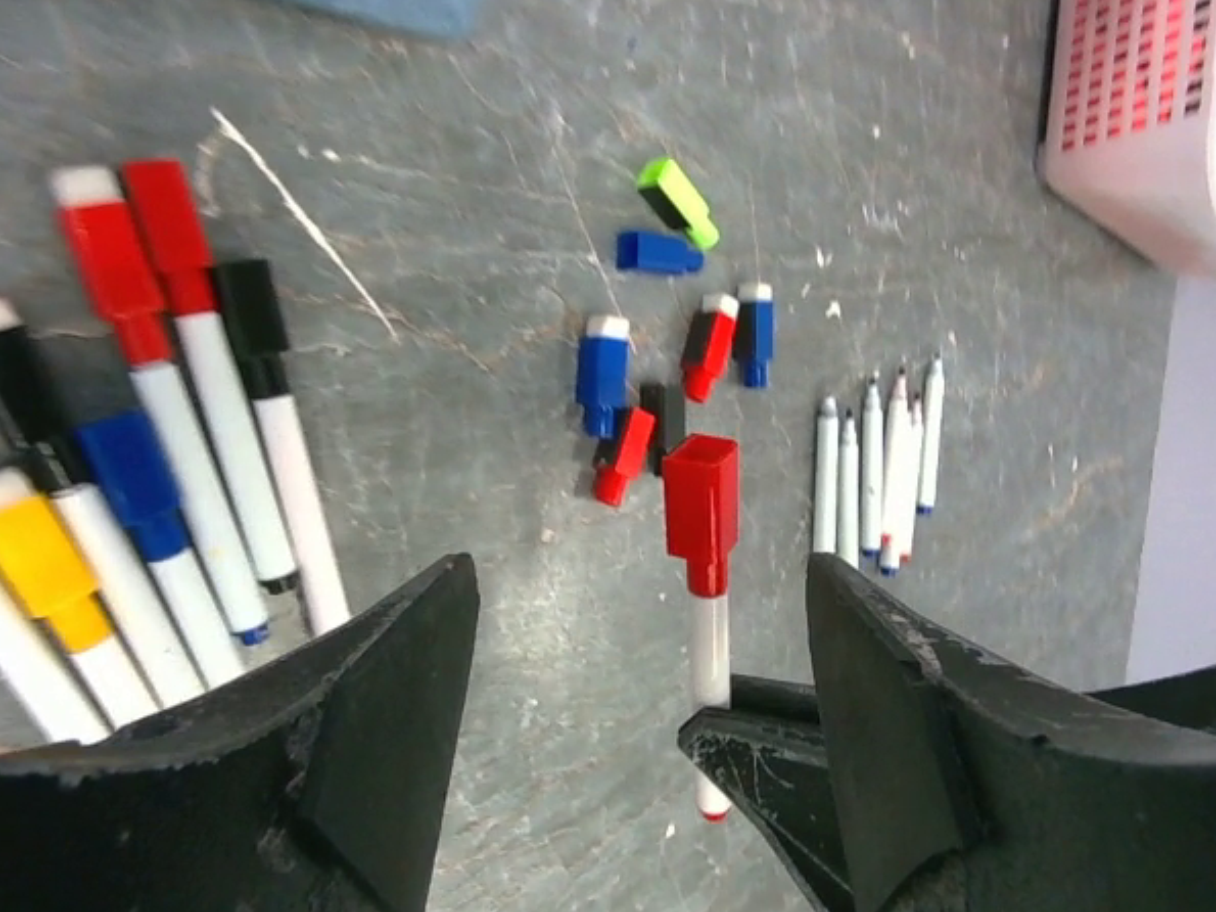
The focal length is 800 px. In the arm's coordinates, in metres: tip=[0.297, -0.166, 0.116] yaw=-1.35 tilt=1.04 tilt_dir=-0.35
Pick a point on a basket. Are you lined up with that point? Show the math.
Basket: pixel (1149, 117)
Where the gripper would land, going straight down: (387, 513)
Error right in the image ≈ 0.399 m
Error up in the image ≈ 0.185 m
Image right, in the arm's axes = (cos(yaw), sin(yaw)) = (cos(-1.35), sin(-1.35)) = (0.219, -0.976)
Image up, in the arm's axes = (-sin(yaw), cos(yaw)) = (0.976, 0.219)
Move = error right * image right + error up * image up = 0.399 * (0.219, -0.976) + 0.185 * (0.976, 0.219) = (0.268, -0.349) m
New position = tip + move = (0.297, -0.166) + (0.268, -0.349) = (0.565, -0.515) m
Distance to move = sqrt(0.268^2 + (-0.349)^2) = 0.440 m
Lined up (within 0.02 m)? 0.440 >= 0.02, so no
